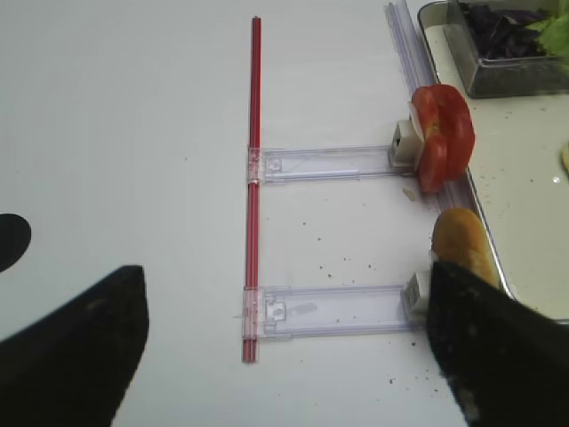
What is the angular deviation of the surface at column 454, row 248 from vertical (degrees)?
5
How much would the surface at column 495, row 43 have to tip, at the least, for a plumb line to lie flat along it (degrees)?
81
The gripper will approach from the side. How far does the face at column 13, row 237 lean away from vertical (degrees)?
89
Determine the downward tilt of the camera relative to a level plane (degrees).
60
